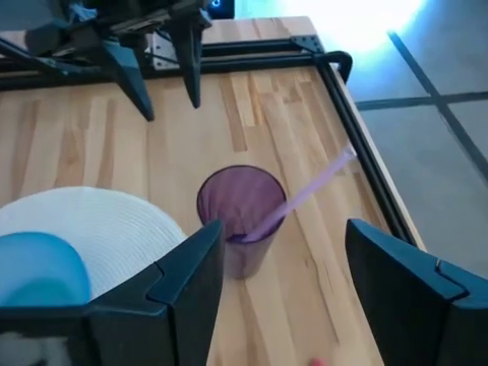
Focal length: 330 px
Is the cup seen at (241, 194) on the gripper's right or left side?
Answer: left
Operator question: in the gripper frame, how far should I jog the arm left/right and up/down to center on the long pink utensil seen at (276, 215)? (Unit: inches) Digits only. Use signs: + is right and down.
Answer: 0.1, 3.7
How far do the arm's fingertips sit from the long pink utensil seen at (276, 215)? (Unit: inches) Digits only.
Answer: 9.0
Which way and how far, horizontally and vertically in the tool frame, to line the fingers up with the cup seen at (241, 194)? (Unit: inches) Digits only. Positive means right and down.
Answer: -1.4, 3.6
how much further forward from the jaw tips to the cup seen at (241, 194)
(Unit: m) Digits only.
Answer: 0.255
